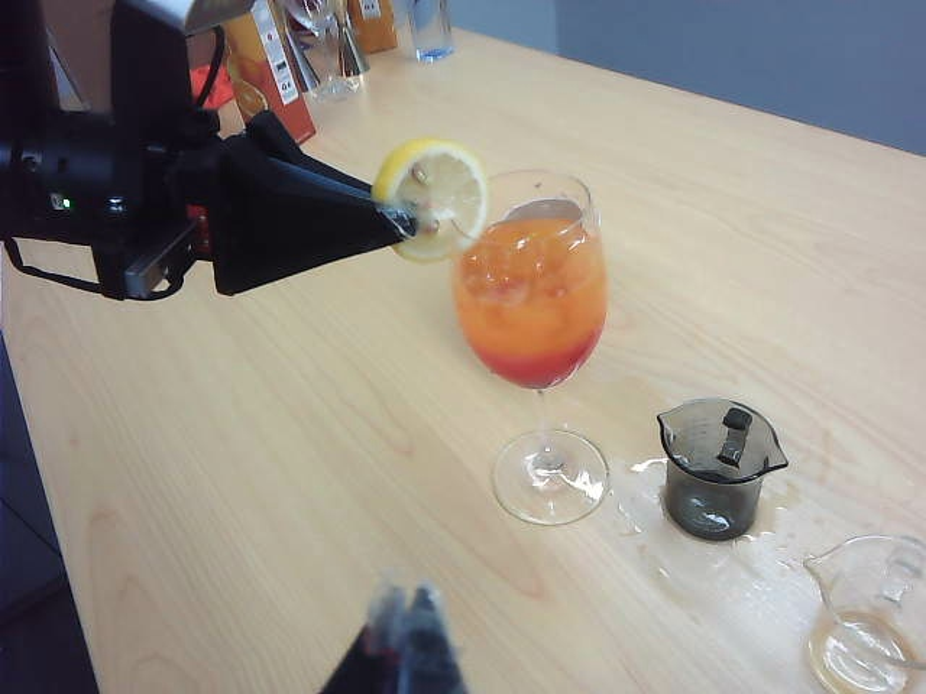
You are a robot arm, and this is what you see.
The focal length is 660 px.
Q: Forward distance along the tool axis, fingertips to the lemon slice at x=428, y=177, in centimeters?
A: Approximately 21.4 cm
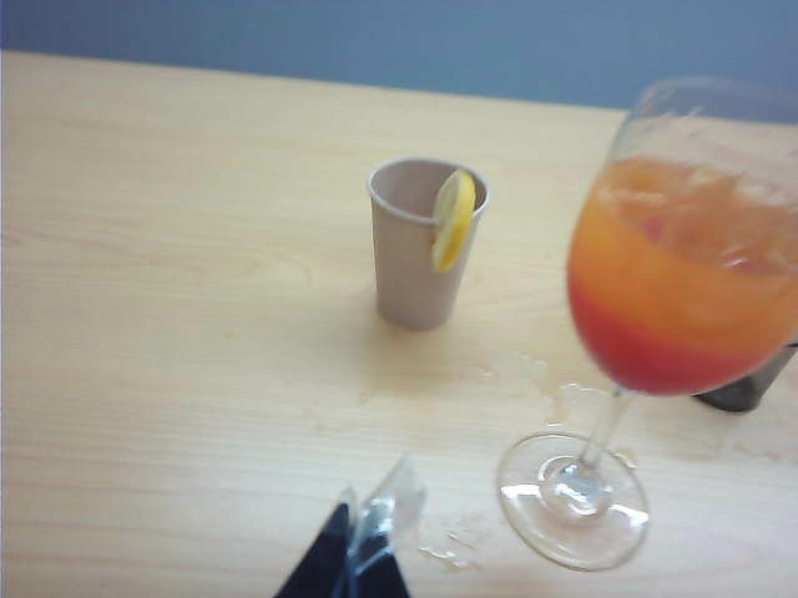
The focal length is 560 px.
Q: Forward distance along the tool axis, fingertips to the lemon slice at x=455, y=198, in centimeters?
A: Approximately 20.7 cm
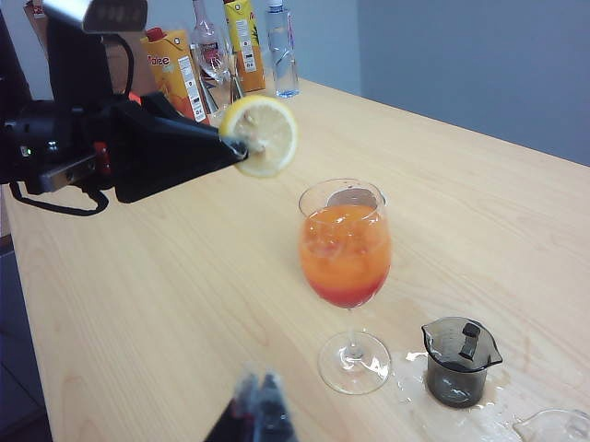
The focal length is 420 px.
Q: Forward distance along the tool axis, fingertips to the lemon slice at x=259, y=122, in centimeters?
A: Approximately 20.5 cm
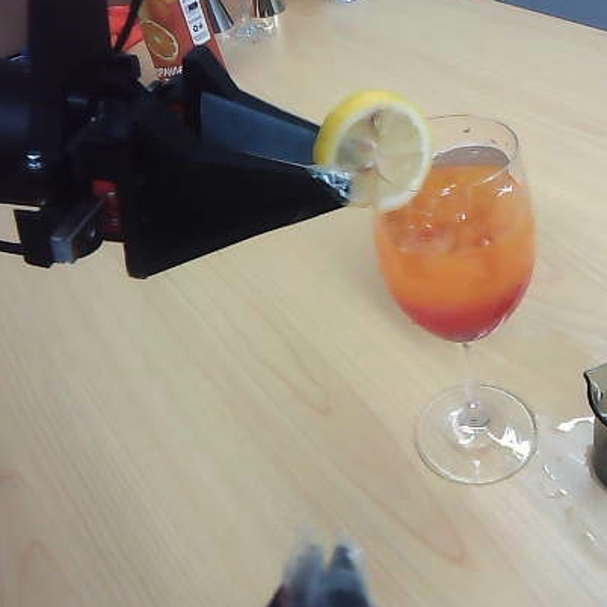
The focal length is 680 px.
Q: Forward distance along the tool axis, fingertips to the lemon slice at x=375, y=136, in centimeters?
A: Approximately 19.9 cm
